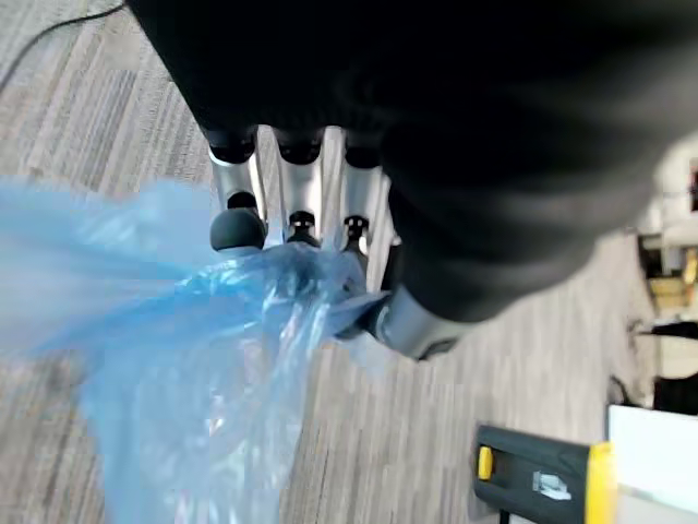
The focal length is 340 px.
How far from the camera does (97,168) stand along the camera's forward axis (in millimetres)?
483

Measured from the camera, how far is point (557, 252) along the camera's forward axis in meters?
0.066

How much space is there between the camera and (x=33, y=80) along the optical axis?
1.434 ft

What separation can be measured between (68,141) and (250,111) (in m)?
0.547

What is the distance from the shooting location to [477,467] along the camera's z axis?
1.261 metres

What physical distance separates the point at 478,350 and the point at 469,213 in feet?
4.377

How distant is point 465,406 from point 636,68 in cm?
130.3

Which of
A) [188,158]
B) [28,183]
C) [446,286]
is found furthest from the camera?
[188,158]

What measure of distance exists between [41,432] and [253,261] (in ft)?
1.714

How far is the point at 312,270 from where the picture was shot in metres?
0.140

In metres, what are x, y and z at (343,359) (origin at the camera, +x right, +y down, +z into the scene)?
(-0.032, 0.186, 0.811)

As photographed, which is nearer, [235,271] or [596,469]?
[235,271]

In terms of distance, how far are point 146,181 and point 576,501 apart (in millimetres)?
1527

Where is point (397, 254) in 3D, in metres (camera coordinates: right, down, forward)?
(0.012, -0.008, 0.096)

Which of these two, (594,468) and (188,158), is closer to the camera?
(188,158)

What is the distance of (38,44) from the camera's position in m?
0.439

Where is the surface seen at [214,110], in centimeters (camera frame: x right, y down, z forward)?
(-3.7, -4.5, 9.0)

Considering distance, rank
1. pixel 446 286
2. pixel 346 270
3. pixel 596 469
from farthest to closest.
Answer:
pixel 596 469, pixel 346 270, pixel 446 286

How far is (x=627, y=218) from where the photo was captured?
0.062 meters

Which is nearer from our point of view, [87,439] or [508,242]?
[508,242]

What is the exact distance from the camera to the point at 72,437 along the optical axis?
46.5 centimetres

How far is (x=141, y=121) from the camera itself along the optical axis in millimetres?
524

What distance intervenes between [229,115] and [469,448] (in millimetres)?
1380
